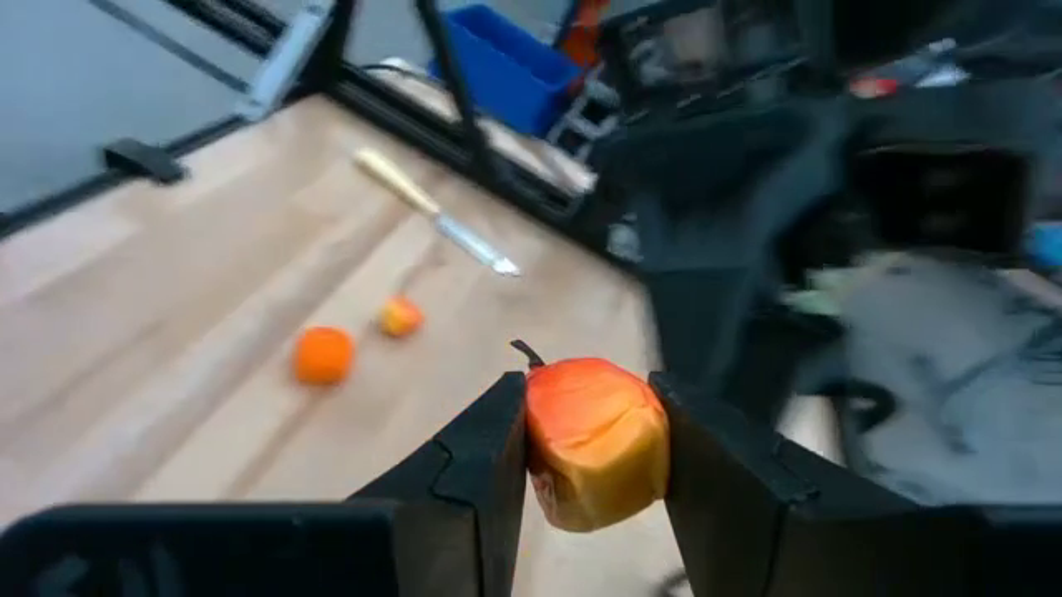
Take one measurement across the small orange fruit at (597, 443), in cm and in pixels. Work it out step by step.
Physical size ≈ 3.1 cm
Opposite edges: (587, 358), (608, 526)
Size in the image = √((608 − 587)² + (526 − 358)²) = 169 px
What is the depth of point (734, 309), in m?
0.134
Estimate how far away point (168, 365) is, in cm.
34.6
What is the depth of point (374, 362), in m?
0.416
